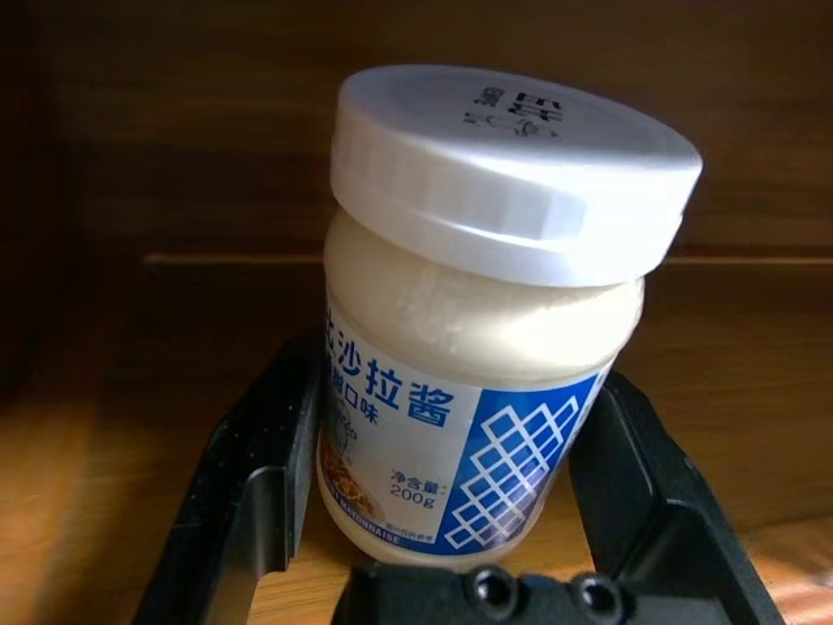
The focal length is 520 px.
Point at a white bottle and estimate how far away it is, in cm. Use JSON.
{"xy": [510, 202], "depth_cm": 5.6}
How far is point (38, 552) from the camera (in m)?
0.100
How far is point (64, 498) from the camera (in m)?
0.110
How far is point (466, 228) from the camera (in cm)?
5.8
